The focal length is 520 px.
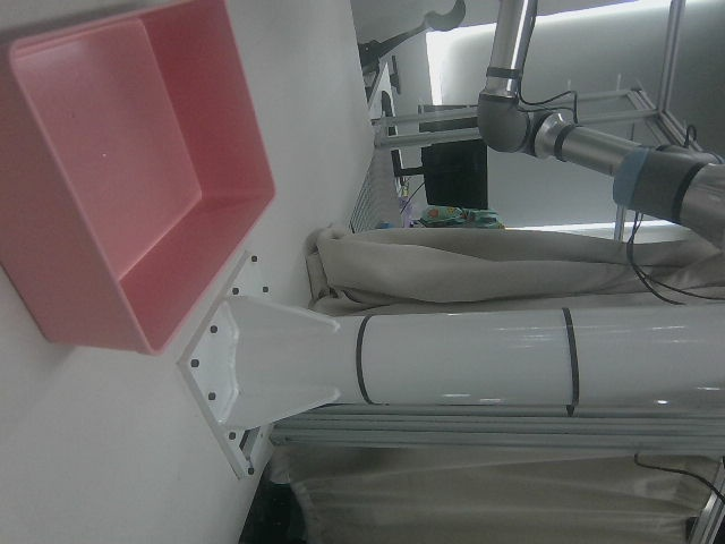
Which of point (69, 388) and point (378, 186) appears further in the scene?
point (378, 186)

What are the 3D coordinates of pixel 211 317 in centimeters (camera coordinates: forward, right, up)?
(67.2, -19.8, -6.2)

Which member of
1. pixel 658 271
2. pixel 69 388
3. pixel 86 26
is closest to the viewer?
pixel 86 26

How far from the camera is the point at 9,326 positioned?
40.0cm

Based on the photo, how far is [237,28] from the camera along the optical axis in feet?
2.681

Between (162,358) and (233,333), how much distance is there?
5.42 inches

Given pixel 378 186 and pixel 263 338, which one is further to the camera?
pixel 378 186

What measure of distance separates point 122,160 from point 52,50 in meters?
0.118

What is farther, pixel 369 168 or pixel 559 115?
pixel 369 168

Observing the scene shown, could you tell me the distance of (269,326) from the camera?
2.344 ft

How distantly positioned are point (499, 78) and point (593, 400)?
828 millimetres

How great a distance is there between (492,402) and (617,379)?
5.89 inches

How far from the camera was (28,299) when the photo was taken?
408mm

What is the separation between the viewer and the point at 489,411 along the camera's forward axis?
2.531ft

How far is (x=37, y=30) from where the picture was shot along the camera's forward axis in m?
0.438

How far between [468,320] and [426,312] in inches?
13.98

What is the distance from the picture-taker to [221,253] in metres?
0.545

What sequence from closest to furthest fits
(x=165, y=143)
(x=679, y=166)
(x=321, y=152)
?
(x=165, y=143) < (x=679, y=166) < (x=321, y=152)

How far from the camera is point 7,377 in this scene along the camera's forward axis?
39.5cm

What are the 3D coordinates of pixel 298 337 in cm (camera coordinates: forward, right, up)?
(70.1, -9.0, -9.1)

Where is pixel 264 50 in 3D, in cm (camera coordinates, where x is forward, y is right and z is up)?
(91.9, -17.7, 38.5)

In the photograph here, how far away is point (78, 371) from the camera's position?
0.465 m

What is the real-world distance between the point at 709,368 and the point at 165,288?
0.585 m
